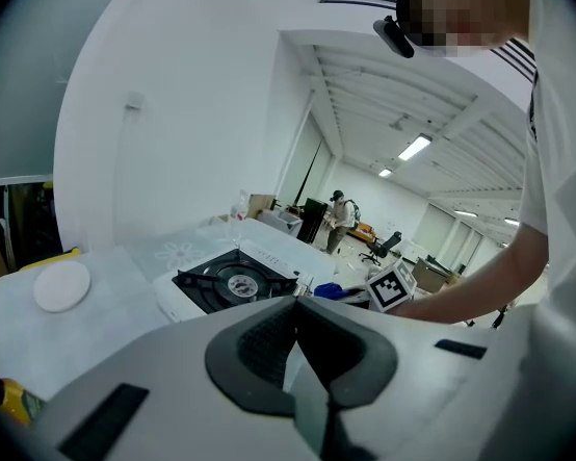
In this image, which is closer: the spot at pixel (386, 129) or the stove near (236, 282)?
the stove near (236, 282)

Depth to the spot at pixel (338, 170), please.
That's 5.06 metres.

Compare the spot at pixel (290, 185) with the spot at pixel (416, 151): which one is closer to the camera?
the spot at pixel (416, 151)

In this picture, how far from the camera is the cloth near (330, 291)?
Around 0.35 metres.

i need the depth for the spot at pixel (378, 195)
Around 4.77 metres.

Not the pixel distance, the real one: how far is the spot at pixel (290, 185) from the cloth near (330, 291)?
Roughly 3.02 metres in a straight line.

